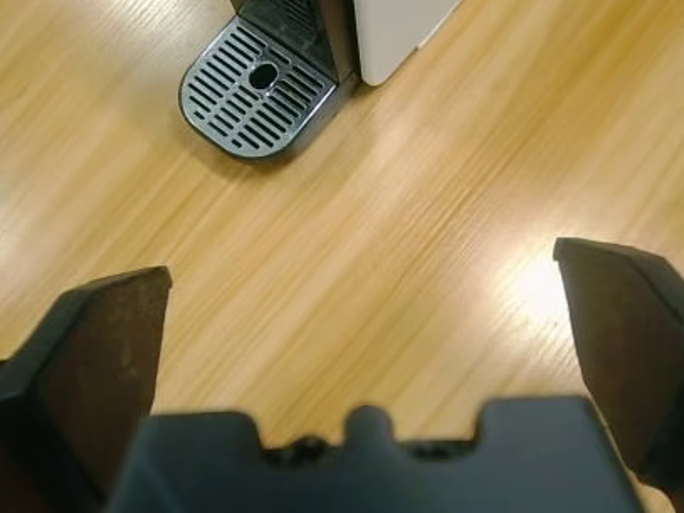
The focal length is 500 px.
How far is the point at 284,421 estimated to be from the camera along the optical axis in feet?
0.947

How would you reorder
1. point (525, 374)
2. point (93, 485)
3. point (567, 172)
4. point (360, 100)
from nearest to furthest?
point (93, 485) < point (525, 374) < point (567, 172) < point (360, 100)

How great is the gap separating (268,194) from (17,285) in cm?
17.0

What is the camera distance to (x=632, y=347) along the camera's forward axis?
0.088 metres

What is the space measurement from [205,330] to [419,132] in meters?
0.184

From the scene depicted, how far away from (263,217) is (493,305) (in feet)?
0.503

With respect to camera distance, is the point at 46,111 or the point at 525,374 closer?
the point at 525,374

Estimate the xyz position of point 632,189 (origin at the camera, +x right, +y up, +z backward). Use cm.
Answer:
(17.9, 4.1, -30.4)

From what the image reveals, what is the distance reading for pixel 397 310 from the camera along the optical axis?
299 mm

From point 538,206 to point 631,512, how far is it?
0.286 meters

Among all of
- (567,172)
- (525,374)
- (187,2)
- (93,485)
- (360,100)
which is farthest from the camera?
(187,2)

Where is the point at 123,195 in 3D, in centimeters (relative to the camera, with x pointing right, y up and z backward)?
(-14.2, 3.9, -33.6)

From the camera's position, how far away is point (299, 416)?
0.289 metres

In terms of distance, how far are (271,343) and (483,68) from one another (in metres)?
0.224

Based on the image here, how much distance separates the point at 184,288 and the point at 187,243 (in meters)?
0.029

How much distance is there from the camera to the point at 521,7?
0.344 meters

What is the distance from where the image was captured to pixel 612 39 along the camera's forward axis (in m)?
0.332

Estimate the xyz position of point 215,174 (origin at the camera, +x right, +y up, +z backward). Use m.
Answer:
(-0.081, 0.053, -0.334)

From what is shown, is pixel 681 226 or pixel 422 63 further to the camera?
pixel 422 63

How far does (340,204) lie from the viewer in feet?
1.050

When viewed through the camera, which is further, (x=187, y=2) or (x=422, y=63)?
(x=187, y=2)

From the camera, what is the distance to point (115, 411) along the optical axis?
9.4cm

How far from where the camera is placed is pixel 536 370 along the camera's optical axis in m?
0.282
